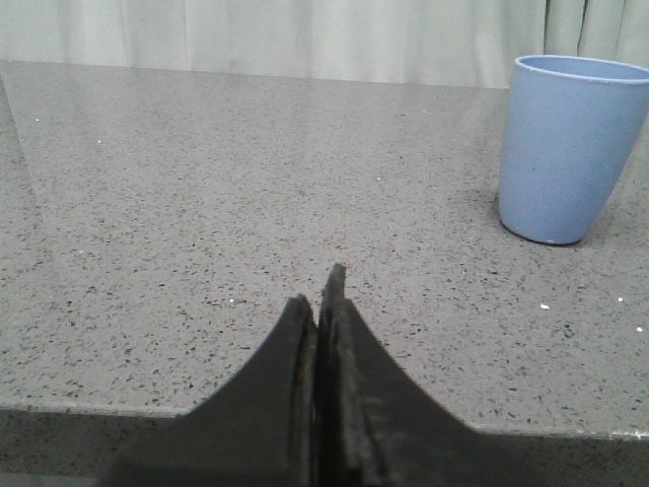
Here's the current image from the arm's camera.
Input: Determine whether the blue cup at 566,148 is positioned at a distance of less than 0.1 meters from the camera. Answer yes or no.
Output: no
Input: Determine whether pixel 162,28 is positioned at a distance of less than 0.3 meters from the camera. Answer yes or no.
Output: no
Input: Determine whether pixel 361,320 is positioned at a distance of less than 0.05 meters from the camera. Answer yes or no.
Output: no
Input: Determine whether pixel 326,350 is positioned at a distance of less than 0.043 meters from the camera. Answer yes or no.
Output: no
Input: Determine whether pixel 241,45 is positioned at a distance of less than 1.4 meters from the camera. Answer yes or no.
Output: yes
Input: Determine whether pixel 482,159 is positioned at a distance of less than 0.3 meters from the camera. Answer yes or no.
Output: no
